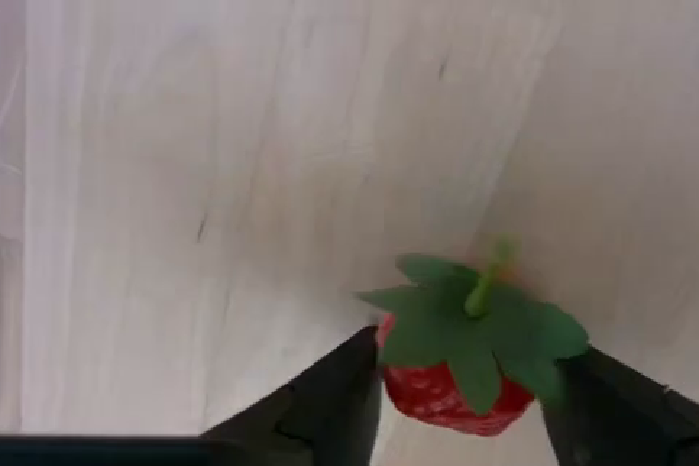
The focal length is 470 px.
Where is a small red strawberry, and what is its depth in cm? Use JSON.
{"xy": [472, 346], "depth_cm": 9.2}
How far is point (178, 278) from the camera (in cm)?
10.5
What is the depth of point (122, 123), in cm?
9.3
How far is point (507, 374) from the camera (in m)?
0.09
